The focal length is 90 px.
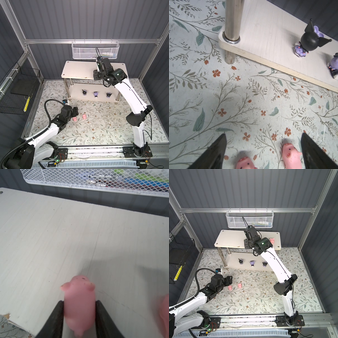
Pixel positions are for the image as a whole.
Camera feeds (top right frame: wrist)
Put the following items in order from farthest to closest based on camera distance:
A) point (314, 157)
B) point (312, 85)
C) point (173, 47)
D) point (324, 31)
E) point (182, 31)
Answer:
point (324, 31) → point (312, 85) → point (182, 31) → point (173, 47) → point (314, 157)

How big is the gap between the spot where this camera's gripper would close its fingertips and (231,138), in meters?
0.101

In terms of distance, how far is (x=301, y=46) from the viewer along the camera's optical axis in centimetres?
19.5

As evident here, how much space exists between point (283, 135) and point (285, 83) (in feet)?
0.400

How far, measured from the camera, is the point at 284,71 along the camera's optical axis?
0.199 metres

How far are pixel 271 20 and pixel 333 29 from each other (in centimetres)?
45.2

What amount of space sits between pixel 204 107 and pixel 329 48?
0.370m

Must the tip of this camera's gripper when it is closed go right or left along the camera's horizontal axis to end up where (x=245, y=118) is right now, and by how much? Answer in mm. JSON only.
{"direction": "left", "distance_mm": 25}

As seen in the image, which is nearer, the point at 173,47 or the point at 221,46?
the point at 221,46

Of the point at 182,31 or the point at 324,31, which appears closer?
the point at 182,31

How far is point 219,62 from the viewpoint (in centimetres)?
22.5

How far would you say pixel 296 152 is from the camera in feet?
0.548

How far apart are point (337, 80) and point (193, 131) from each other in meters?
0.326

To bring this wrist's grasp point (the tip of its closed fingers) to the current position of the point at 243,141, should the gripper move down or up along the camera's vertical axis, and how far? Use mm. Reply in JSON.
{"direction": "down", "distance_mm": 47}

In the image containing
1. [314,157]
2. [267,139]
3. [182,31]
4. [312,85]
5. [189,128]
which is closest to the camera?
[314,157]

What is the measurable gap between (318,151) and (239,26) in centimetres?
17.7

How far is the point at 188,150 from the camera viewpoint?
15.4 centimetres

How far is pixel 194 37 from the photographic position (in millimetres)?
232

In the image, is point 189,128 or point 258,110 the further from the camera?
point 258,110

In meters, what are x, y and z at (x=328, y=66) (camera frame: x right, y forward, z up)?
(0.198, 0.231, 0.045)

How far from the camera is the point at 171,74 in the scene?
7.47 inches

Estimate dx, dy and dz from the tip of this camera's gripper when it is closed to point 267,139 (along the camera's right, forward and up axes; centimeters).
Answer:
(1.9, 9.5, -5.2)

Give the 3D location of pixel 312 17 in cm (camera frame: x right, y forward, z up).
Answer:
(28.5, 42.7, 30.0)

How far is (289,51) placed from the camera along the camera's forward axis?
8.31 inches

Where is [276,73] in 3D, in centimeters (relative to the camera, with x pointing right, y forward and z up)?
(6.5, 26.0, 2.9)

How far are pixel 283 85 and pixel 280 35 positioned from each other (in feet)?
0.382

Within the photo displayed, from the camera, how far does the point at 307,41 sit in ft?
0.576
